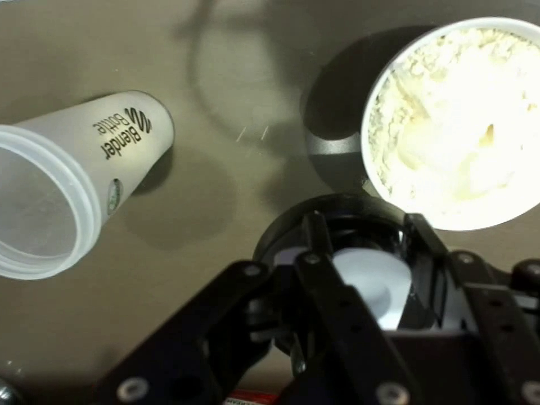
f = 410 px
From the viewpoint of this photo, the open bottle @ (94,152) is 268 millimetres away.
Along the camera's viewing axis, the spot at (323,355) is 88 millimetres out.
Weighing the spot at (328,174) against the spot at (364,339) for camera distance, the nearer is the spot at (364,339).
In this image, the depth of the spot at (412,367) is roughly 85 millimetres.
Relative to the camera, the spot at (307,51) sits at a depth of 358 millimetres.
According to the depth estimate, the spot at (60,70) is 395 millimetres from the camera.
